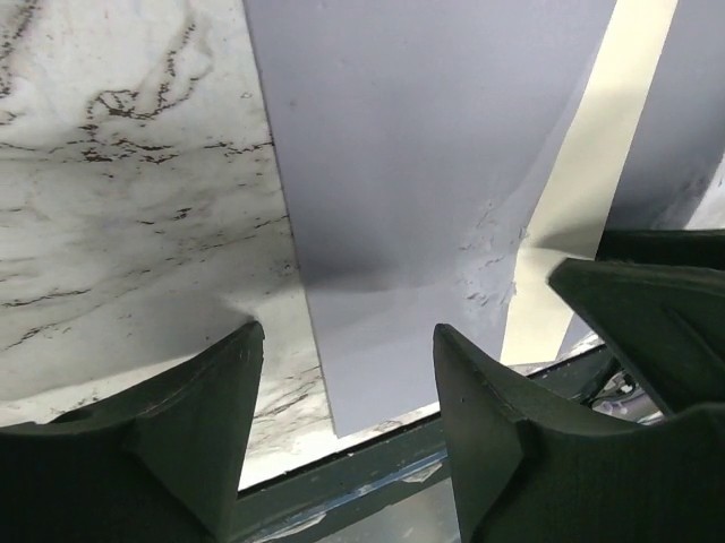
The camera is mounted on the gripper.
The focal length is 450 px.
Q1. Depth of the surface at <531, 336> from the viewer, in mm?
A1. 242

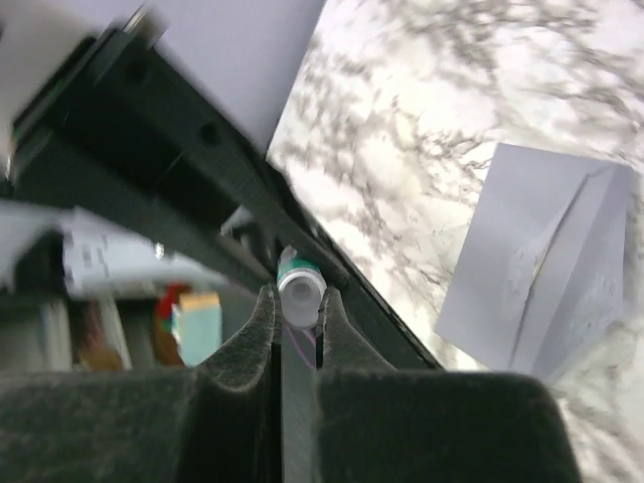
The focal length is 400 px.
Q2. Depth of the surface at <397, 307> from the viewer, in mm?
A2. 504

